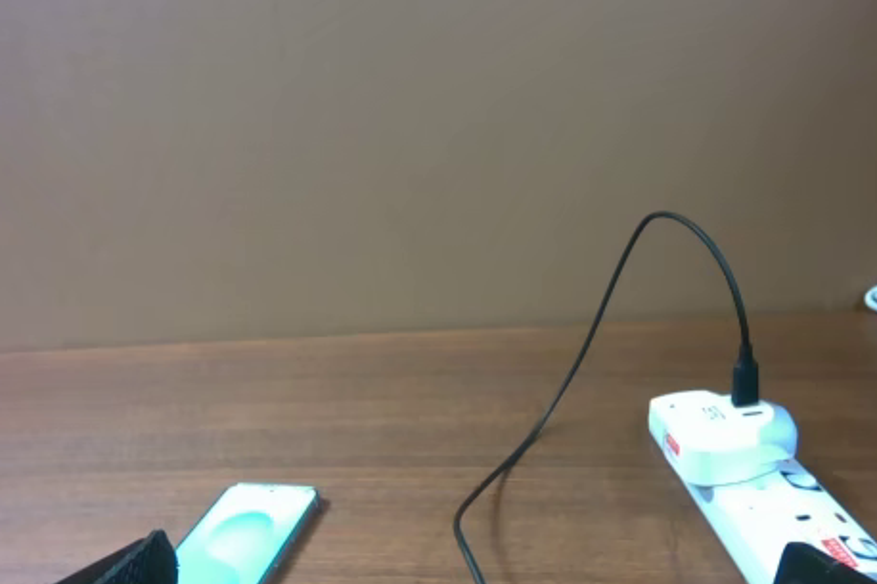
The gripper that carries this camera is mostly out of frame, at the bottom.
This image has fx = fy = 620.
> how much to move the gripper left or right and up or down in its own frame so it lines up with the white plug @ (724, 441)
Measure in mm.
136 millimetres right, 120 millimetres down.
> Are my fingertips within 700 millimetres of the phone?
Yes.
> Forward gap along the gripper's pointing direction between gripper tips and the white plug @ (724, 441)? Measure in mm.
Roughly 217 millimetres.
